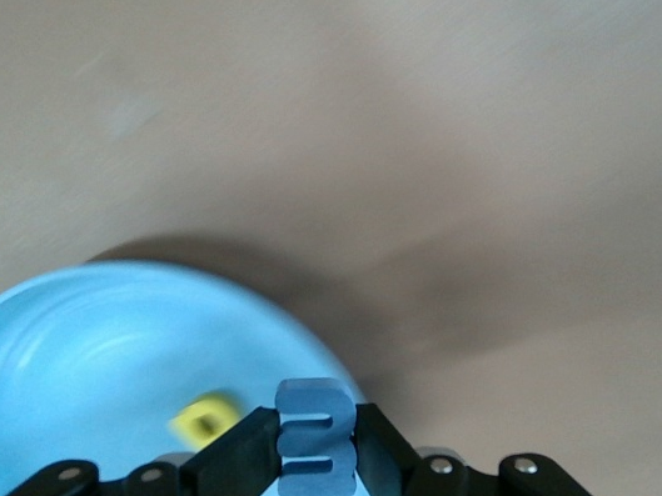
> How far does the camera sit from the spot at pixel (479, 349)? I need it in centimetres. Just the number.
20.0
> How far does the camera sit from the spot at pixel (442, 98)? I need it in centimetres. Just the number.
17.5
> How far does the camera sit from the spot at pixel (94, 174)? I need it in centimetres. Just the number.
19.9
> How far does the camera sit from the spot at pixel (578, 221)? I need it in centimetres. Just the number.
18.1
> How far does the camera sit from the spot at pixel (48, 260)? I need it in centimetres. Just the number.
21.3
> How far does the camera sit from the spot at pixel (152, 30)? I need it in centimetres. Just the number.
18.1
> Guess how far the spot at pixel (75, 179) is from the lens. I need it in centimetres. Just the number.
20.1
